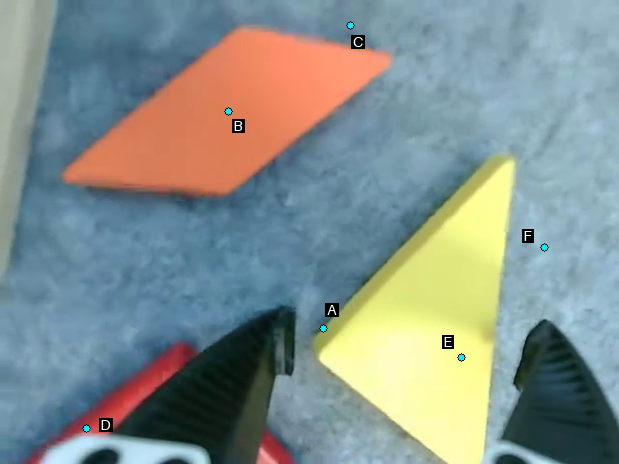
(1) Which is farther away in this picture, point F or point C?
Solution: Point F.
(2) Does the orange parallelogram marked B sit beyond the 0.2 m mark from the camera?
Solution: No.
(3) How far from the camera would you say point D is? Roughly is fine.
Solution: 0.11 m.
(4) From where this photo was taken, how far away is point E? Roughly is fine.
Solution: 0.12 m.
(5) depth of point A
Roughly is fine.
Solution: 0.12 m.
